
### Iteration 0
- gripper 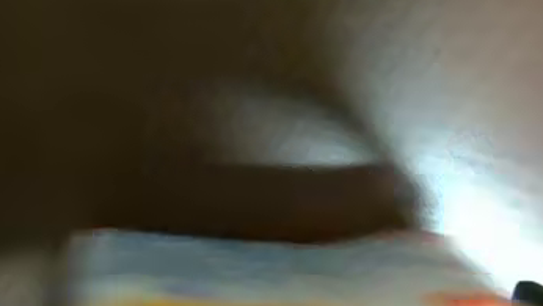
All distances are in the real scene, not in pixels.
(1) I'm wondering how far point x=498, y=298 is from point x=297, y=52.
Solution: 2.2in

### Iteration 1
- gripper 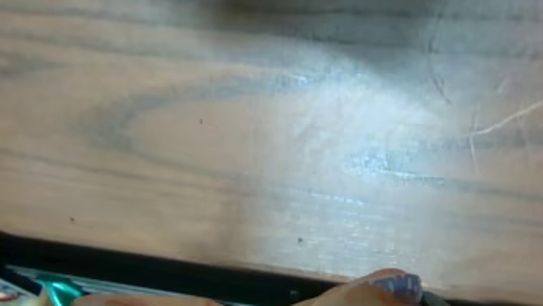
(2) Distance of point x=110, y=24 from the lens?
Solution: 4.8in
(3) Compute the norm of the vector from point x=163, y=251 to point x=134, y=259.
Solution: 1.3in
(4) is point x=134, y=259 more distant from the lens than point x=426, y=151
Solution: Yes
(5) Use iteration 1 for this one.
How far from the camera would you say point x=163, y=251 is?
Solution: 11.7in
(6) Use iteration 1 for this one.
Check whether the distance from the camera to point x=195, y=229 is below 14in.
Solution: Yes

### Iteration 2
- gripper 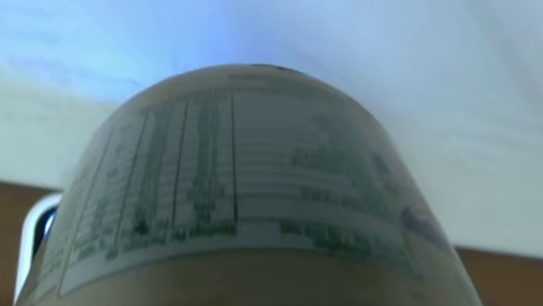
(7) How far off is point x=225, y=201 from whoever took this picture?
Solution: 2.7in
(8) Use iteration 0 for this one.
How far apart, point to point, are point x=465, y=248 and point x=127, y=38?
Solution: 3.3in
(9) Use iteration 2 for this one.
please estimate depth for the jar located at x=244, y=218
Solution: 2.6in
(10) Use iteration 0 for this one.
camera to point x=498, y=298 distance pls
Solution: 3.7in
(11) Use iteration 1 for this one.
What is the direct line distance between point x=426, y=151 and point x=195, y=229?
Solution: 5.3in
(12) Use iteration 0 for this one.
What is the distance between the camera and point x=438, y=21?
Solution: 3.7in
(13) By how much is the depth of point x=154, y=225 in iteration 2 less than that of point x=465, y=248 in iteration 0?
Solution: 1.9in
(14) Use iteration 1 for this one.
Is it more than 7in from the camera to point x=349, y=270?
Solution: Yes
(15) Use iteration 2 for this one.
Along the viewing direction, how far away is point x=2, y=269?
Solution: 14.2in
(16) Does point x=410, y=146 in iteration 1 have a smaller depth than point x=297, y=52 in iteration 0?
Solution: No
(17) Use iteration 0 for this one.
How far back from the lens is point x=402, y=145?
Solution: 4.0in
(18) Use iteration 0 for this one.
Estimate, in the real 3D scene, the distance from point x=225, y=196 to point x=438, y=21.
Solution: 2.0in
